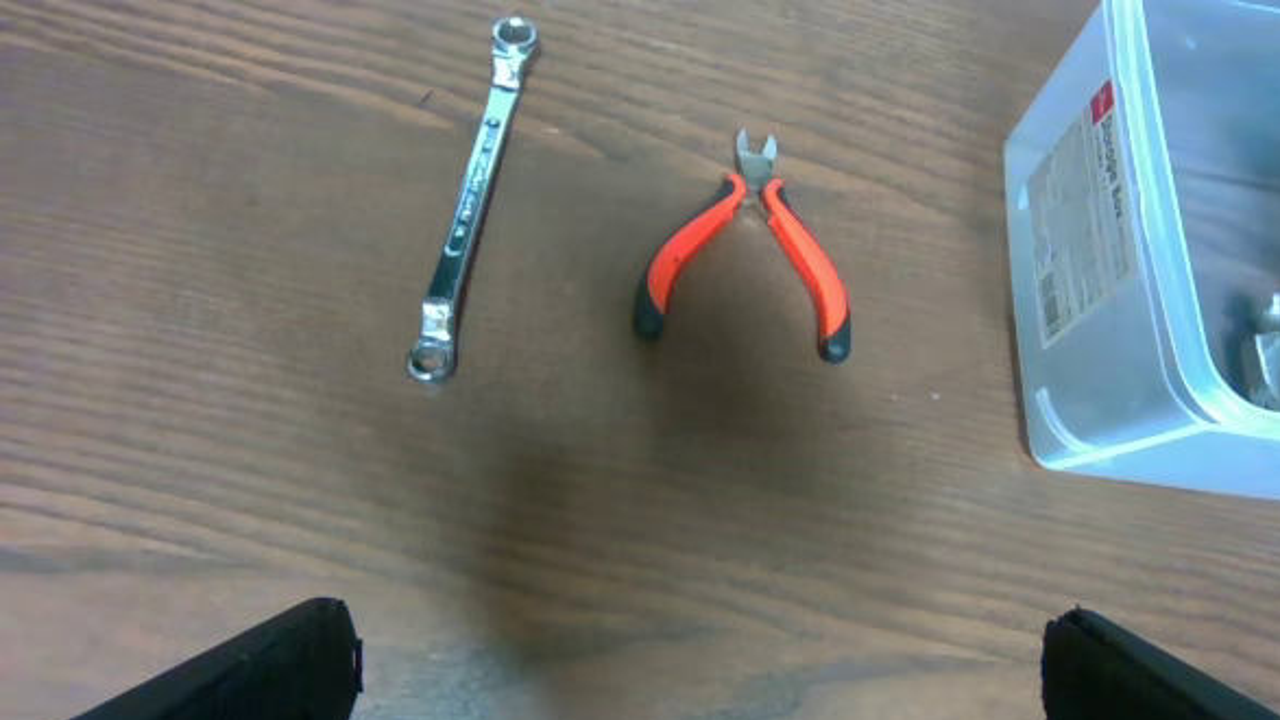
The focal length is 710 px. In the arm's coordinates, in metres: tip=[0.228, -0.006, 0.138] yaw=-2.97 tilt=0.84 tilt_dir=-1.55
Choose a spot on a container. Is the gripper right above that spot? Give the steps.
Container: pixel (1200, 166)
Going straight down, the gripper lands at: (625, 657)
Gap right in the image ≈ 0.272 m
Gap up in the image ≈ 0.227 m
Image right, in the arm's axes = (cos(yaw), sin(yaw)) = (cos(-2.97), sin(-2.97)) = (-0.985, -0.171)
Image up, in the arm's axes = (-sin(yaw), cos(yaw)) = (0.171, -0.985)
Move = gap right * image right + gap up * image up = 0.272 * (-0.985, -0.171) + 0.227 * (0.171, -0.985) = (-0.229, -0.270) m
New position = tip + move = (0.228, -0.006) + (-0.229, -0.270) = (-0.001, -0.276) m
Length of the move = sqrt((-0.229)^2 + (-0.270)^2) = 0.354 m
Lined up (within 0.02 m)? 0.354 >= 0.02, so no
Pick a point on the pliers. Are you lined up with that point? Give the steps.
Pliers: pixel (753, 177)
Going straight down, the gripper lands at: (625, 657)
Gap right in the image ≈ 0.046 m
Gap up in the image ≈ 0.193 m
Image right, in the arm's axes = (cos(yaw), sin(yaw)) = (cos(-2.97), sin(-2.97)) = (-0.985, -0.171)
Image up, in the arm's axes = (-sin(yaw), cos(yaw)) = (0.171, -0.985)
Move = gap right * image right + gap up * image up = 0.046 * (-0.985, -0.171) + 0.193 * (0.171, -0.985) = (-0.012, -0.198) m
New position = tip + move = (0.228, -0.006) + (-0.012, -0.198) = (0.216, -0.204) m
Length of the move = sqrt((-0.012)^2 + (-0.198)^2) = 0.198 m
Lined up (within 0.02 m)? 0.198 >= 0.02, so no
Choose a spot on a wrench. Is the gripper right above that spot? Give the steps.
Wrench: pixel (432, 350)
Going straight down, the gripper lands at: (625, 657)
Gap right in the image ≈ -0.074 m
Gap up in the image ≈ 0.103 m
Image right, in the arm's axes = (cos(yaw), sin(yaw)) = (cos(-2.97), sin(-2.97)) = (-0.985, -0.171)
Image up, in the arm's axes = (-sin(yaw), cos(yaw)) = (0.171, -0.985)
Move = gap right * image right + gap up * image up = -0.074 * (-0.985, -0.171) + 0.103 * (0.171, -0.985) = (0.091, -0.089) m
New position = tip + move = (0.228, -0.006) + (0.091, -0.089) = (0.319, -0.095) m
Length of the move = sqrt(0.091^2 + (-0.089)^2) = 0.127 m
Lined up (within 0.02 m)? 0.127 >= 0.02, so no
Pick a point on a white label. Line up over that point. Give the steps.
White label: pixel (1082, 236)
Going straight down, the gripper lands at: (625, 657)
Gap right in the image ≈ 0.139 m
Gap up in the image ≈ 0.129 m
Image right, in the arm's axes = (cos(yaw), sin(yaw)) = (cos(-2.97), sin(-2.97)) = (-0.985, -0.171)
Image up, in the arm's axes = (-sin(yaw), cos(yaw)) = (0.171, -0.985)
Move = gap right * image right + gap up * image up = 0.139 * (-0.985, -0.171) + 0.129 * (0.171, -0.985) = (-0.115, -0.151) m
New position = tip + move = (0.228, -0.006) + (-0.115, -0.151) = (0.113, -0.157) m
Length of the move = sqrt((-0.115)^2 + (-0.151)^2) = 0.190 m
Lined up to begin with (within 0.02 m)? 0.190 >= 0.02, so no
